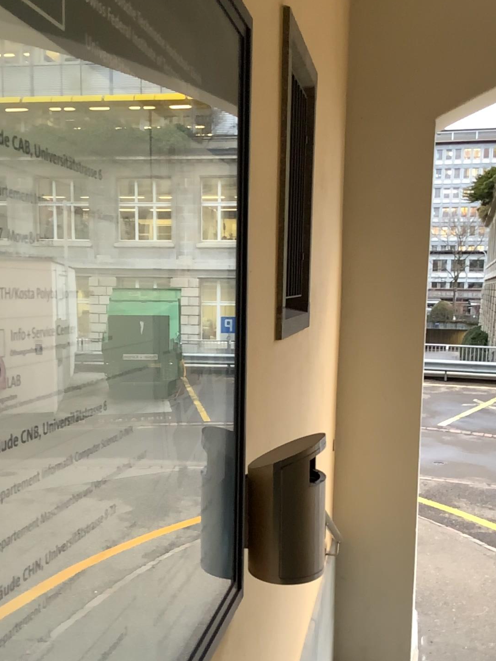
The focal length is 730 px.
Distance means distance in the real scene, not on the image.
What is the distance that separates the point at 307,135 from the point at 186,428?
1693 mm

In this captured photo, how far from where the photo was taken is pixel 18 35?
25.9 inches

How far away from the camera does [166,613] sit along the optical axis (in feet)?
3.47

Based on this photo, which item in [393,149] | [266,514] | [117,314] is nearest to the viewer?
[117,314]

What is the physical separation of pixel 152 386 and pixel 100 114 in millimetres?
364

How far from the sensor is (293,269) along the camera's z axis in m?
2.49

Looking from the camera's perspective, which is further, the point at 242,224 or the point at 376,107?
the point at 376,107

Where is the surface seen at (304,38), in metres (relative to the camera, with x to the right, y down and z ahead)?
(0.19, -0.98, 2.49)

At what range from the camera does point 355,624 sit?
413 cm

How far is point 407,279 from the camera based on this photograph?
3.97 meters

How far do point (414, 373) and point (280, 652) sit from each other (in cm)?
214

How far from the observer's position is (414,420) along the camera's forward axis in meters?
4.05

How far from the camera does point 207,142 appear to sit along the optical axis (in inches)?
48.5

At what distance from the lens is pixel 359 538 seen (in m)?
4.06

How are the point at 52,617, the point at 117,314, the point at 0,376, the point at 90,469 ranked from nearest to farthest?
1. the point at 0,376
2. the point at 52,617
3. the point at 90,469
4. the point at 117,314

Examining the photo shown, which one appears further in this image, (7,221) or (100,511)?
(100,511)

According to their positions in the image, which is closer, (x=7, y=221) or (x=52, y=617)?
(x=7, y=221)

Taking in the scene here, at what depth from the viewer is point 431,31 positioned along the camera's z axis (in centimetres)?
385

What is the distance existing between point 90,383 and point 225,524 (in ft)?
2.64

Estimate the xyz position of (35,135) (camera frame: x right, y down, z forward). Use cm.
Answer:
(-19, -18, 67)

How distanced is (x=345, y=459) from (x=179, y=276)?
314cm

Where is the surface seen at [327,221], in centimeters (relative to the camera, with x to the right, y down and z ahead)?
(31, -42, 282)

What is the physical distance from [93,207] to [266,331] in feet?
3.91
